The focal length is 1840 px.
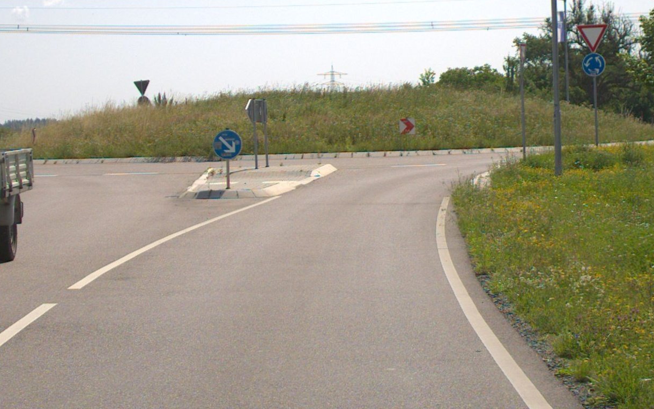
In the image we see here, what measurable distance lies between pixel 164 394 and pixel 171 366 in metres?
1.23

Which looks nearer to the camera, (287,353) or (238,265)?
(287,353)

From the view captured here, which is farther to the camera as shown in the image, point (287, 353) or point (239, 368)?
point (287, 353)

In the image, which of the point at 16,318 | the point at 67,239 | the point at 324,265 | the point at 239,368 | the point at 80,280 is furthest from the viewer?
the point at 67,239

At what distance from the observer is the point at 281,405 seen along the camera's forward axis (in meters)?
9.97

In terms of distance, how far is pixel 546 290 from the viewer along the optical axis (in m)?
14.6

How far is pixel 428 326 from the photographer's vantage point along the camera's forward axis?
13.9 meters

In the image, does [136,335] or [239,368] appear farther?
[136,335]

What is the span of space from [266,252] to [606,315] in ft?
31.4

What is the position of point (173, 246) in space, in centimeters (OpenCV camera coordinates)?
(-190, 51, 2273)

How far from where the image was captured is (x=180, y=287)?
1705 centimetres

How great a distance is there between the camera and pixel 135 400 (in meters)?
10.2

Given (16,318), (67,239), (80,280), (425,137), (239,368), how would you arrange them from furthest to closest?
(425,137), (67,239), (80,280), (16,318), (239,368)

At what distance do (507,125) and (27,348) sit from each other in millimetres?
48342

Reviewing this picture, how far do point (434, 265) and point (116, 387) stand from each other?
871 centimetres

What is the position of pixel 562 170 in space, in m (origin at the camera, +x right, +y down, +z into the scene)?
(4.78, -0.70, 37.26)

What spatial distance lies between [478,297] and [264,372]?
4.99 meters

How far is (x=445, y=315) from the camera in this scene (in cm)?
1444

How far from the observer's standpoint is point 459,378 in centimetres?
1097

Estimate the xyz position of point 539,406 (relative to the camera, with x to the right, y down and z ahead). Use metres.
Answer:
(1.13, 1.08, 9.88)

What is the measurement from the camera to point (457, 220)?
91.3 feet

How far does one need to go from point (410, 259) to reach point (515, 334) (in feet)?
24.0

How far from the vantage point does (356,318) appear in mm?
14170
